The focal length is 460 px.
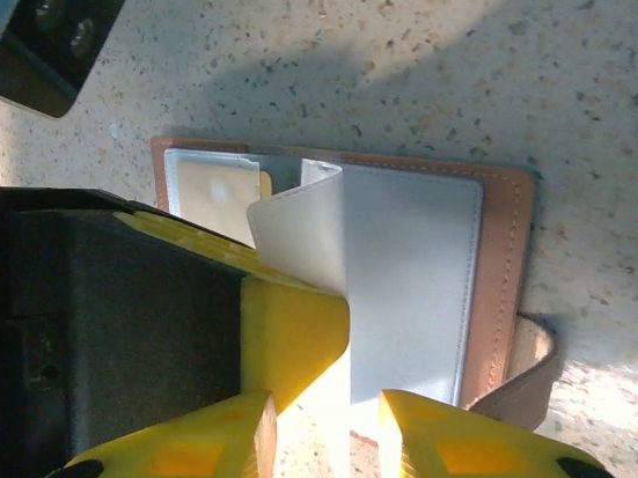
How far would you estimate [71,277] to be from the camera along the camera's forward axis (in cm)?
8.8

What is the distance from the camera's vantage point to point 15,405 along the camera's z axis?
0.295ft

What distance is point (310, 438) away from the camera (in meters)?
0.192

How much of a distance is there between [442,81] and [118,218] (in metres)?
0.091

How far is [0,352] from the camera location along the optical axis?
8.7cm

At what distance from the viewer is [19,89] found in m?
0.099

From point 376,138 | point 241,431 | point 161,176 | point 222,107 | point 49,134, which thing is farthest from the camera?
point 49,134

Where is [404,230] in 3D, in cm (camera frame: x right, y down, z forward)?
(2.6, -0.2, 14.0)

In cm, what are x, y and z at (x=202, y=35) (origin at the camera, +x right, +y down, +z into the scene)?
(-4.5, -7.9, 17.6)

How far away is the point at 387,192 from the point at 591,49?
0.063m

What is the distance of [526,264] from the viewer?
12.3cm

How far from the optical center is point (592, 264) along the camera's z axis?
0.113 meters

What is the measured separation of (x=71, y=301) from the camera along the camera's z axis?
0.088 m

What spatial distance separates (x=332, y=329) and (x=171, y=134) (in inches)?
5.25

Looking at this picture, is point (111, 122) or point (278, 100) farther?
point (111, 122)

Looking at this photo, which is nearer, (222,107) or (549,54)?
(549,54)

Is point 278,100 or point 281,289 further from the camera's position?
point 278,100

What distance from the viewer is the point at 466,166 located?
12.6cm

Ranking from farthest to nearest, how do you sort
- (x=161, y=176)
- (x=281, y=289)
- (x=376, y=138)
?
1. (x=161, y=176)
2. (x=376, y=138)
3. (x=281, y=289)

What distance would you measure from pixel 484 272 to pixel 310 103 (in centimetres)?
7.8

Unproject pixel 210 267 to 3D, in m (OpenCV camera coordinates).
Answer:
(-0.021, 0.006, 0.086)

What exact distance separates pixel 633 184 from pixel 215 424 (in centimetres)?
10.4
